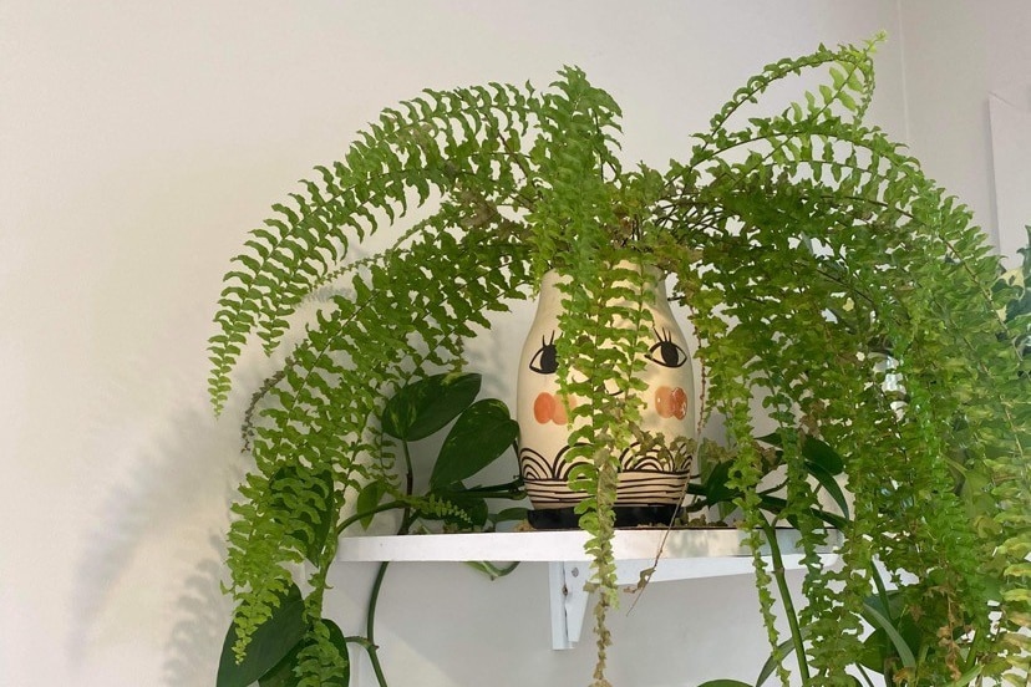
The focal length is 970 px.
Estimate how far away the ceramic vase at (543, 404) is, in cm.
79.1
